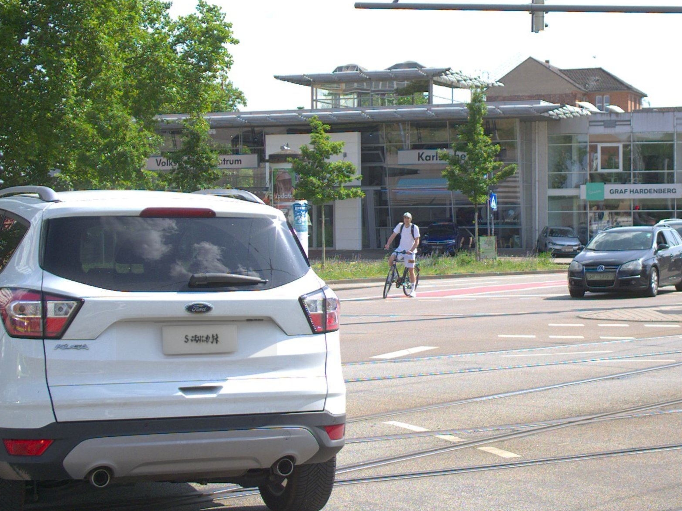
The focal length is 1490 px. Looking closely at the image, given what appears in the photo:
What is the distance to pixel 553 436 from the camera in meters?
10.6

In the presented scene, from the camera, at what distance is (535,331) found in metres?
20.3

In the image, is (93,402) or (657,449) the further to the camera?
(657,449)

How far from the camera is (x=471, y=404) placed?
12585mm

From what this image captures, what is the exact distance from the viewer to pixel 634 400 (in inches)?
498

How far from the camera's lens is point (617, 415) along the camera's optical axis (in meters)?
11.8

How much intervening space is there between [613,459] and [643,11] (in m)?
19.4

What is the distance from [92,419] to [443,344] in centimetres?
1301

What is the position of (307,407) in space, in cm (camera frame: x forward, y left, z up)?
(648, 15, -66)

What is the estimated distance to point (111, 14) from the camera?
51.6 metres

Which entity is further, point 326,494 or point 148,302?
point 326,494

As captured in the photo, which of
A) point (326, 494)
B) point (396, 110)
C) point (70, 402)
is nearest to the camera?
point (70, 402)

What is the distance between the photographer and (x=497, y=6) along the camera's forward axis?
29.6 m

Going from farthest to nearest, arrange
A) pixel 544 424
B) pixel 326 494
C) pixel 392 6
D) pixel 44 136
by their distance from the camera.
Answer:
1. pixel 44 136
2. pixel 392 6
3. pixel 544 424
4. pixel 326 494

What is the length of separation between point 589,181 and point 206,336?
7255 cm

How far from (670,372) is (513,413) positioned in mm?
3955

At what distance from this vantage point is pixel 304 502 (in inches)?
291

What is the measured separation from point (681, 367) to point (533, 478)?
7.38 meters

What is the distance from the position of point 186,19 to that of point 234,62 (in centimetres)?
280

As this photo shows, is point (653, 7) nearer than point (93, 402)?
No

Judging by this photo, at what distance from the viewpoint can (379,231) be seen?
79.6 m

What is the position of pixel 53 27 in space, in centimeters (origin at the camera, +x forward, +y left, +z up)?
(5878, 1134, 896)

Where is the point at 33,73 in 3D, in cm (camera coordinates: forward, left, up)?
(5058, 1044, 614)
